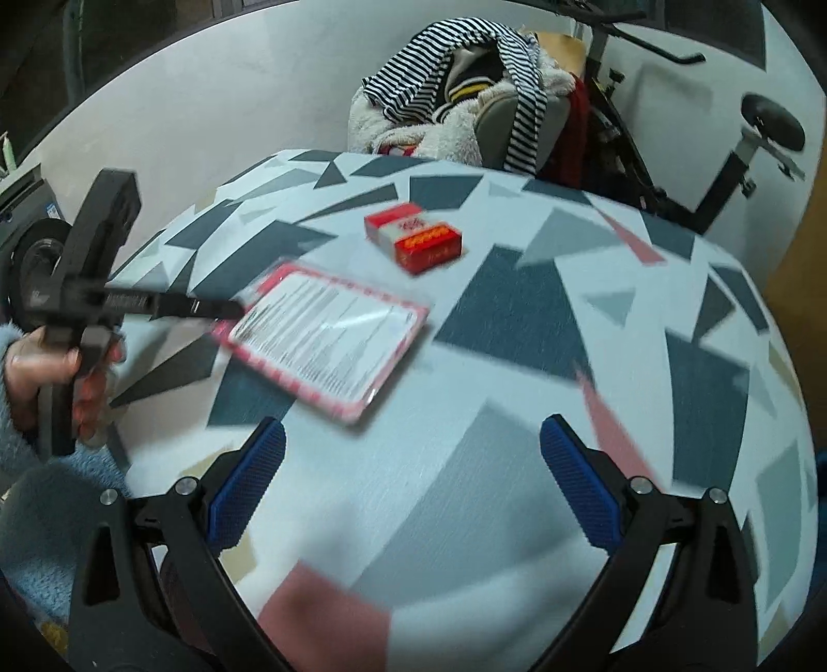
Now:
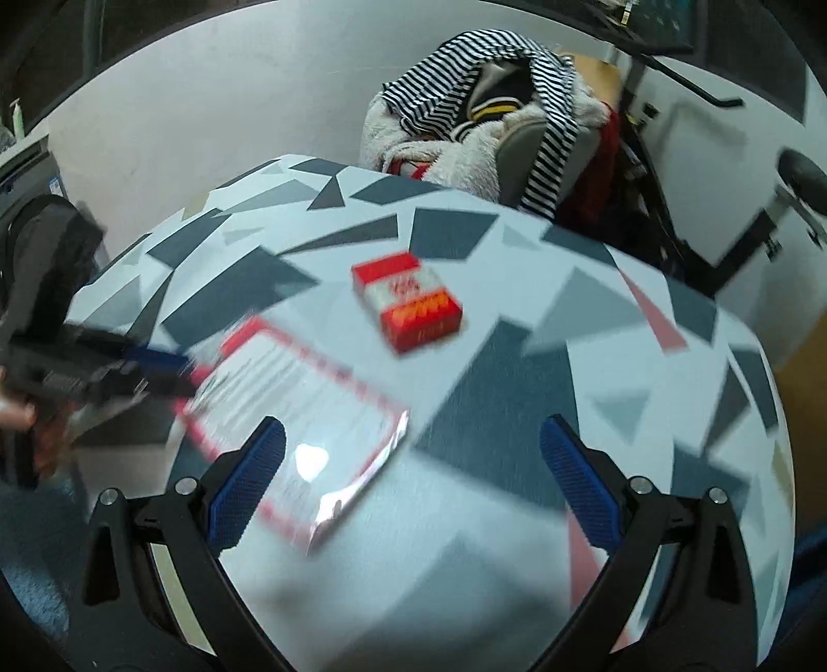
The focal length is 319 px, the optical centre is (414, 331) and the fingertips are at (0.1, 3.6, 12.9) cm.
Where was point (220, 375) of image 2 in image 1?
[260, 308]
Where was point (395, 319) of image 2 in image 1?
[407, 245]
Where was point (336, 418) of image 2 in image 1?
[367, 321]
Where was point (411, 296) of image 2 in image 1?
[418, 230]
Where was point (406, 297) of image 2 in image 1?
[414, 231]
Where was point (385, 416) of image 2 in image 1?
[410, 312]
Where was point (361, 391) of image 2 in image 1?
[386, 298]
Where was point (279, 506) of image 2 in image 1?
[326, 391]
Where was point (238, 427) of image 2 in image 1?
[280, 343]
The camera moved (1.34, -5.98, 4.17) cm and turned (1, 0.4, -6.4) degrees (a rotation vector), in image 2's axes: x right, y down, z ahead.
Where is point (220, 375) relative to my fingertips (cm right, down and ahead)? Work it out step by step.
Match in image 1: (260, 308)
Lens distortion: too large to triangulate
Estimated depth: about 19.6 cm
Right of the camera: about -13.9 cm
Down from the camera: about 3.1 cm
Offset = (right, down, depth) - fingertips = (-13.9, 3.1, 19.6) - (0.1, 3.6, 12.9) = (-14.0, -0.5, 6.7) cm
Is that point where the fingertips would close? no
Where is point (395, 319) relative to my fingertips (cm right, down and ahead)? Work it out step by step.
Match in image 1: (407, 245)
Lens distortion: small
Corrected for the turn = (407, 245) rotated by (-1, -0.4, 6.4) degrees = (414, 251)
Disparity in y = 251 - 319 = -68 px
Pixels from centre = 251 - 331 = -80 px
Depth = (focal length * move down - pixels from centre * move ahead) / disparity = (319 * (-5.98) - (-80) * 4.17) / (-68) = (-1907.62 - (-333.6)) / (-68) = -1574.02 / (-68) = 23.1 cm
Right of the camera = (x - centre x) * depth / focal length = (395 - 414) * 23.1 / 319 = -1.4 cm
Down from the camera = (y - centre y) * depth / focal length = (319 - 331) * 23.1 / 319 = -0.9 cm
Offset = (right, down, depth) - fingertips = (-1.4, -0.9, 23.1) - (0.1, 3.6, 12.9) = (-1.5, -4.5, 10.2) cm
Is that point where the fingertips would close? no
